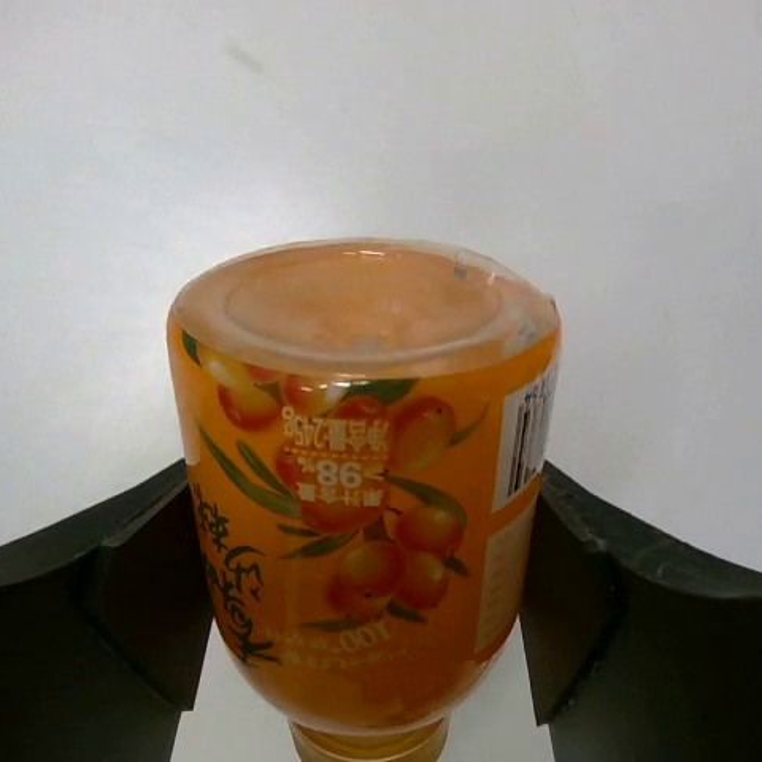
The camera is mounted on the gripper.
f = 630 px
Depth of the orange bottle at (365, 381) from the viewer? about 0.077 metres
